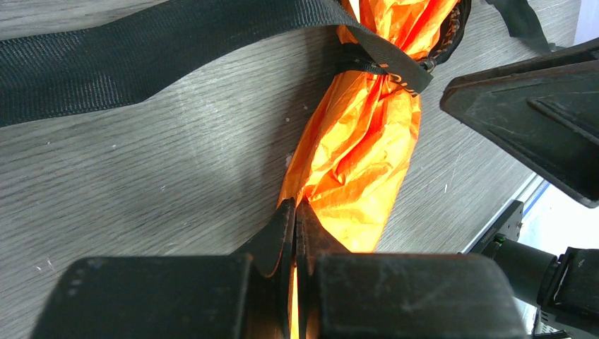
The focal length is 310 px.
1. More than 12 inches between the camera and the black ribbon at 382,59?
Nope
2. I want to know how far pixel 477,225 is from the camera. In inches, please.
13.8 inches
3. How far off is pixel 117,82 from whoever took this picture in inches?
4.0 inches
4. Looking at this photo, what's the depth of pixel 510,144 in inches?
5.9 inches
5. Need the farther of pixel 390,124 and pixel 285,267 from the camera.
Pixel 390,124
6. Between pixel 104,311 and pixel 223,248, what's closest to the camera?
Pixel 104,311
